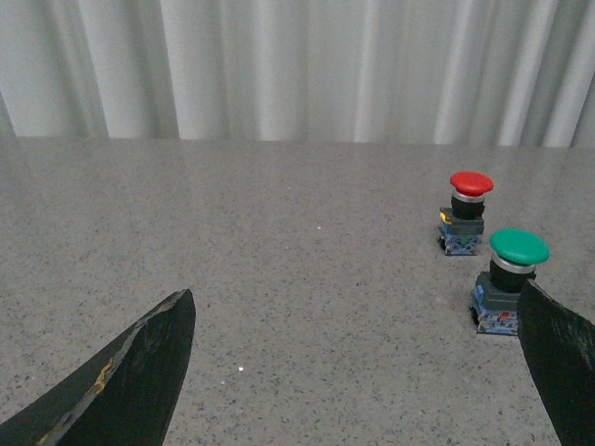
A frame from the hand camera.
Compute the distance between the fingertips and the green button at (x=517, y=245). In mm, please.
The green button at (x=517, y=245) is 208 mm away.
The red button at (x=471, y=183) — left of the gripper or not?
no
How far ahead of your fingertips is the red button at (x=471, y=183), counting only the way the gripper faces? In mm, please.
About 244 mm, forward only.
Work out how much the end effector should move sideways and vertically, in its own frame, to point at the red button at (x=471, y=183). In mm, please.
Go 135 mm right and 82 mm down.
